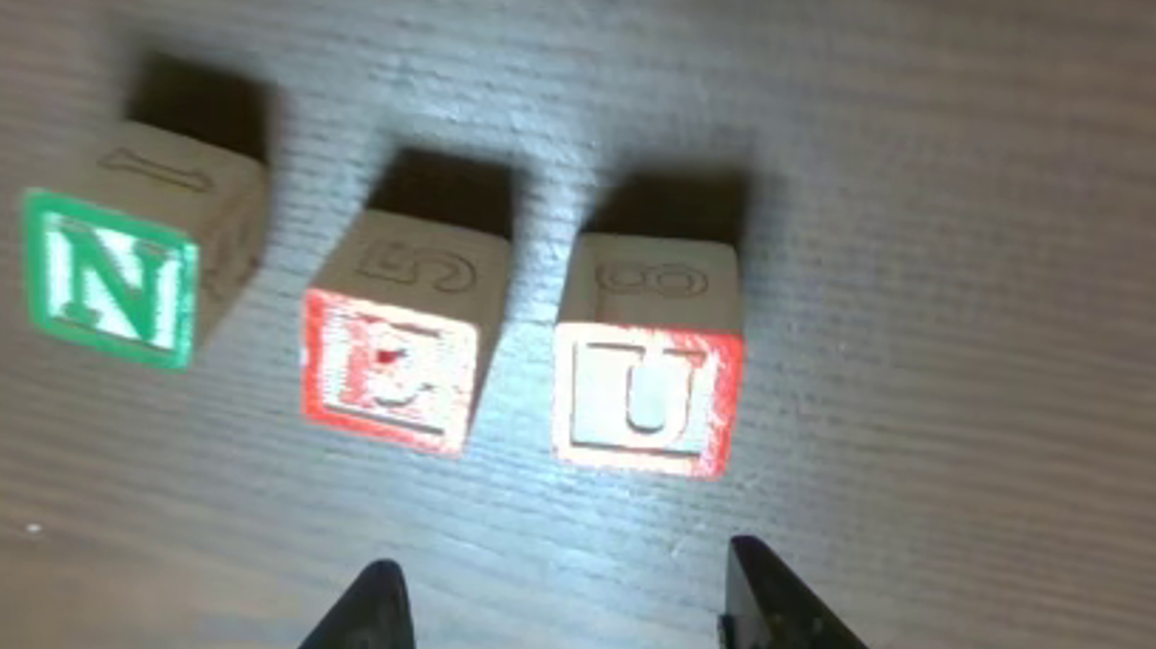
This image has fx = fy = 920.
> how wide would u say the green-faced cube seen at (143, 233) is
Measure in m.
0.039
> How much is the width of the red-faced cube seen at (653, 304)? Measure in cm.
2.9
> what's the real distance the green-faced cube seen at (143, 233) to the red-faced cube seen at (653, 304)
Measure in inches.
3.3
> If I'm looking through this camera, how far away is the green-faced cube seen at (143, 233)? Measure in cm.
15.0
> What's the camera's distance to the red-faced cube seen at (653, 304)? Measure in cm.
15.0
